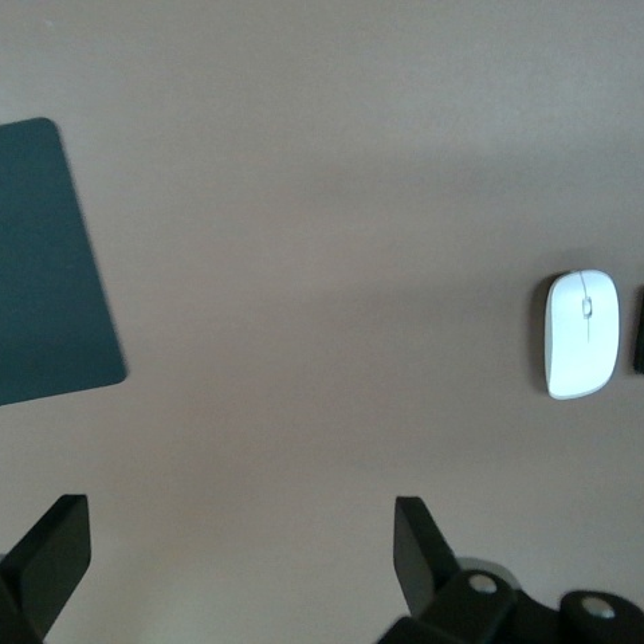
Query: What direction, left or right, puts the gripper in line with the mouse at (581, 318)?
Result: right
Query: Looking down the gripper's axis, how far ahead of the tips is the mouse at (581, 318) in inches?
Result: 10.1 in
Query: For the gripper to line up with the mouse at (581, 318), what vertical move in the tool frame is needed in inches?
Result: 1.9 in up
